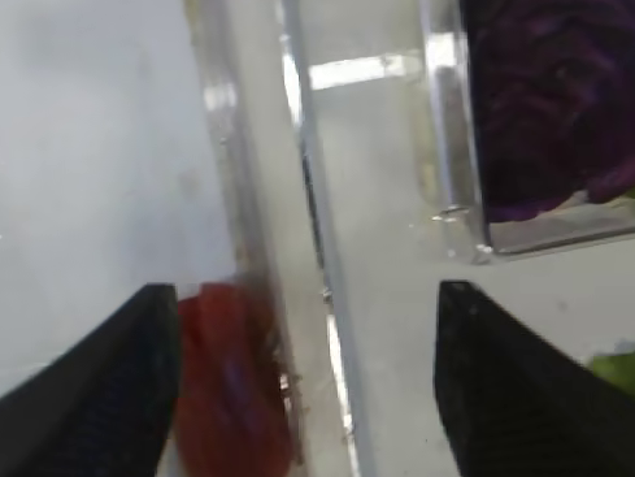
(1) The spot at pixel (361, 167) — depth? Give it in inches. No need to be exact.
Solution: Roughly 11 inches
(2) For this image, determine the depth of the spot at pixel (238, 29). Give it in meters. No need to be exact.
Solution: Roughly 0.27 meters
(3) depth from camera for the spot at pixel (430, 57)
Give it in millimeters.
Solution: Roughly 245 millimeters
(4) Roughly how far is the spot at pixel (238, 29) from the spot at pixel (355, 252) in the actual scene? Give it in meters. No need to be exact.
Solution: Roughly 0.11 meters
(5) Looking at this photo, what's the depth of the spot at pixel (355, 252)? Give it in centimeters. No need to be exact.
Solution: Roughly 28 centimeters
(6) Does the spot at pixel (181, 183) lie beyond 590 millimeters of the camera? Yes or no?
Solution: No
